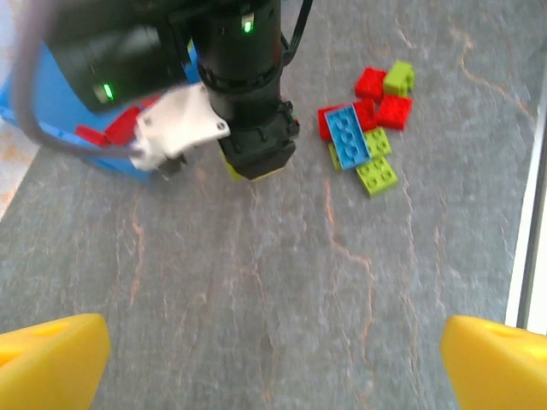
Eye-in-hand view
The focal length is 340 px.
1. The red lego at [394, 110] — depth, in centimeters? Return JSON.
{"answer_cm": 37.0}
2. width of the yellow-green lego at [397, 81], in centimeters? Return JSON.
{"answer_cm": 3.3}
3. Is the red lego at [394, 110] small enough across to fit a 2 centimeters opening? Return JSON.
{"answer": false}
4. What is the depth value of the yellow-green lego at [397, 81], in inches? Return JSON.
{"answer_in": 14.5}
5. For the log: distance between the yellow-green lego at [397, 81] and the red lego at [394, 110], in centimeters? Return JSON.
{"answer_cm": 3.2}
